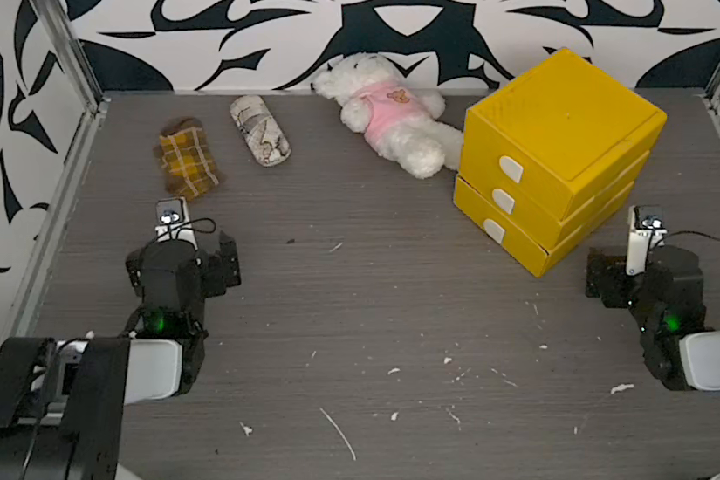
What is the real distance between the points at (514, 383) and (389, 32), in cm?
61.5
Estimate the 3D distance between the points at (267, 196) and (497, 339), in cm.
42.2
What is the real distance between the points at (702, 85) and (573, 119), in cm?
53.2
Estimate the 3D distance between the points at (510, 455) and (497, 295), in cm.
22.5
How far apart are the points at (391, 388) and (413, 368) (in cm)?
4.0
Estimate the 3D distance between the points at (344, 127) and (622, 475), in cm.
62.0
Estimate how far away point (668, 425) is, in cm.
86.7
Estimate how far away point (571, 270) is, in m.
1.003
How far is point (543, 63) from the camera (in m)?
0.969
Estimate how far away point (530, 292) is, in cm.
98.0
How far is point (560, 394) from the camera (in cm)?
88.6
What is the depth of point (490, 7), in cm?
113.5
